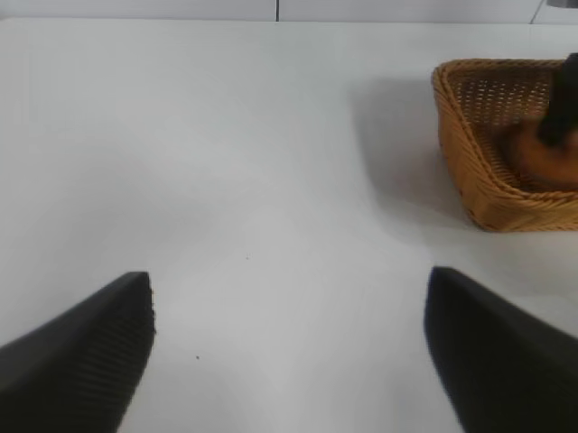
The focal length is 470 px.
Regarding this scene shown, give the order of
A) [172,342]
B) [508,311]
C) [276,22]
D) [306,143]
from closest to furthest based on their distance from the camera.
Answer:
[508,311], [172,342], [306,143], [276,22]

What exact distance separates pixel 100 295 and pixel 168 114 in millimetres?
467

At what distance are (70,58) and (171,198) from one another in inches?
10.94

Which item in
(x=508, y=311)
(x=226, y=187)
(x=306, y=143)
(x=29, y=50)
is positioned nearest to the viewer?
(x=508, y=311)

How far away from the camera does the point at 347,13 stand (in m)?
0.68

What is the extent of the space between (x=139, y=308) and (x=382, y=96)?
0.52 m

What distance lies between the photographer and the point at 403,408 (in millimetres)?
341

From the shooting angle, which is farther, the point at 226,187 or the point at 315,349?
the point at 226,187

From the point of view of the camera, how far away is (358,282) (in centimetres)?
40.8

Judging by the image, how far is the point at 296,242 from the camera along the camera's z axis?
17.07 inches

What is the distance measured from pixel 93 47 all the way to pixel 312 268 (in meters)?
0.43

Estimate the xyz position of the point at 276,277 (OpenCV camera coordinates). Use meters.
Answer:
(-0.016, 0.064, 0.407)

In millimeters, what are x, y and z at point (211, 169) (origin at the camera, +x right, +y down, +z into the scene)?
(-87, -37, 489)

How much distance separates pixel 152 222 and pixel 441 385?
0.936ft

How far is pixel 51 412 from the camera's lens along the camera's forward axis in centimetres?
7.5

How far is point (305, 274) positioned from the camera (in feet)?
1.35

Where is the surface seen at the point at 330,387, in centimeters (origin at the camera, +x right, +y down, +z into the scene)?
(2.7, 13.7, 34.8)

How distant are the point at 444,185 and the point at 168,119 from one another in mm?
315

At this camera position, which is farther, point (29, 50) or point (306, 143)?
point (29, 50)

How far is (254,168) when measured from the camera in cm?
49.3

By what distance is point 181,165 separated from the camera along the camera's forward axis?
49.0cm

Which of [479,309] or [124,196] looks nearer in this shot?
[479,309]

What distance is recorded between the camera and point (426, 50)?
0.65 m
